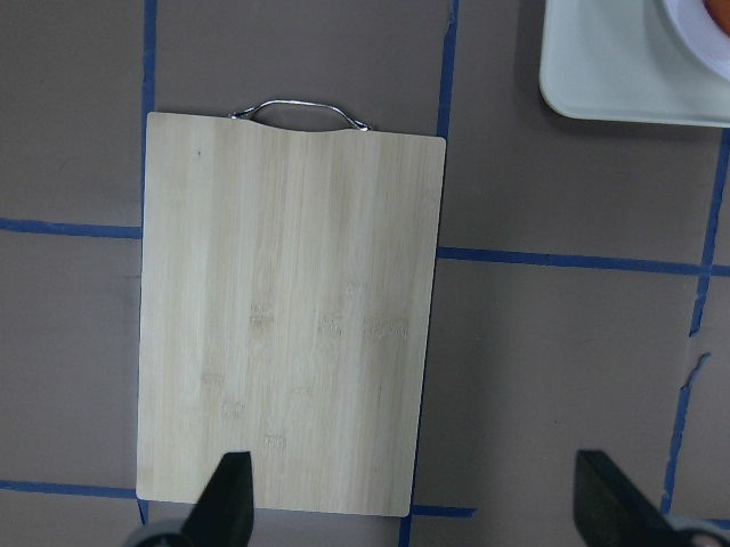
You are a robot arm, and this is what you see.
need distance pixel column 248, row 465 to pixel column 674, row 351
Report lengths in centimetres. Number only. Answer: 44.0
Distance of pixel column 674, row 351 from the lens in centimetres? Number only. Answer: 46.4
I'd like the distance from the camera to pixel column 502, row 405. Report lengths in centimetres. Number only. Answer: 47.0
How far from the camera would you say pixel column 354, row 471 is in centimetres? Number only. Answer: 46.5
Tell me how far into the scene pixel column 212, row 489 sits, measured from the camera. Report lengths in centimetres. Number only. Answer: 12.5
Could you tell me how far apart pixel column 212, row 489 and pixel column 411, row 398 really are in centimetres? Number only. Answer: 34.6
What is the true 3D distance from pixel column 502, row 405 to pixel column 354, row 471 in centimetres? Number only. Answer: 14.3
